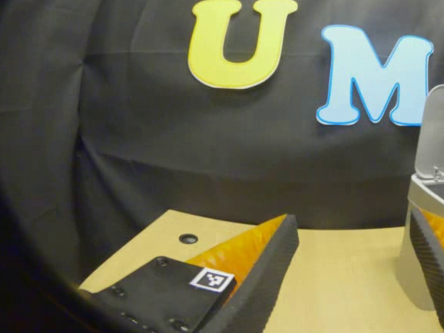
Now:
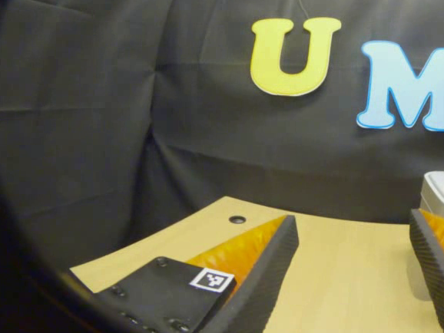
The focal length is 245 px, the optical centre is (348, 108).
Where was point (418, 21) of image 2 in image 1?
[382, 7]
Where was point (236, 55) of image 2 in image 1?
[173, 41]
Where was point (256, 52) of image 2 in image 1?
[196, 37]
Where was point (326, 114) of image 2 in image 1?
[279, 110]
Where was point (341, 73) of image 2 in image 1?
[296, 61]
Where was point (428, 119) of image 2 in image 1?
[395, 113]
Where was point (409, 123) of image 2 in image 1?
[376, 118]
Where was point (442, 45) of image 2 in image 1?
[409, 33]
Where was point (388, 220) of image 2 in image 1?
[358, 227]
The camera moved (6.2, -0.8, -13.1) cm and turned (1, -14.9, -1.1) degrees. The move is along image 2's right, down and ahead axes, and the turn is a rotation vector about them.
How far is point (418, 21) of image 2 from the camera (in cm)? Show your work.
In image 1: (382, 7)
Lens distortion: too large to triangulate
Depth: about 90.5 cm
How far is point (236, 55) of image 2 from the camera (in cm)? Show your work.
In image 1: (173, 41)
Lens distortion: too large to triangulate
Depth: about 91.1 cm
